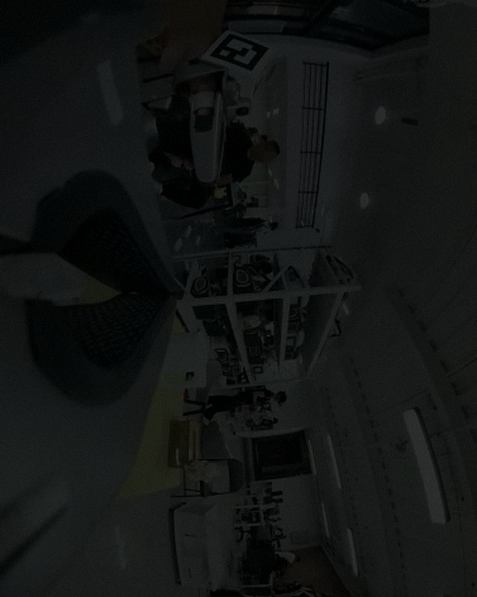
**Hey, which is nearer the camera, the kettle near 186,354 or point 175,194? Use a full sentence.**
In the depth comparison of the kettle near 186,354 and point 175,194, the closer one is the kettle near 186,354.

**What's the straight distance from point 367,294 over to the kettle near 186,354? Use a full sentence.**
The direct distance between point 367,294 and the kettle near 186,354 works out to 8.2 ft.

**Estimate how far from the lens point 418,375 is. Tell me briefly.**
The scene depth at point 418,375 is 4.8 ft.

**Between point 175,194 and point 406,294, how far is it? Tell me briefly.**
The distance from point 406,294 to point 175,194 is 8.5 ft.

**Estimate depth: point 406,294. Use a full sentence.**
Judging by eye, point 406,294 is 5.4 ft from the camera.

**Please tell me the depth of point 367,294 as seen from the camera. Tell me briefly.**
Measured from the camera, point 367,294 is 7.2 ft away.

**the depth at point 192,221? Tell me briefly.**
The depth of point 192,221 is 9.8 ft.

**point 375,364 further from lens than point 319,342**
Yes.

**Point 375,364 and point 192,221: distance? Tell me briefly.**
The distance of point 375,364 from point 192,221 is about 12.0 ft.

